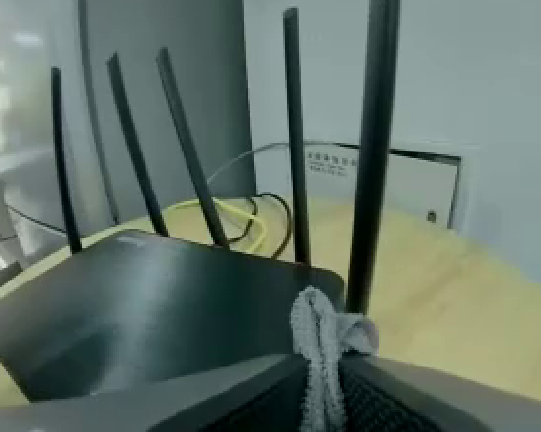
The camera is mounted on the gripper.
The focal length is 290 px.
Would you say the surface at (x=452, y=360) or the surface at (x=432, y=206) is farther from the camera?
Answer:
surface at (x=432, y=206)
What's the distance from my viewpoint to the surface at (x=235, y=397)? I need it in inches. Number only.
Answer:
3.0
How far is the surface at (x=120, y=22) beyond the surface at (x=481, y=47) as seen from the camera? I need it in inches. Number only.
Answer:
6.2
Estimate depth: the surface at (x=372, y=8). I need it in inches. Number only.
Answer:
3.8
Please report the distance between the lens and the surface at (x=518, y=315). I need it in inches. Number only.
Answer:
7.1
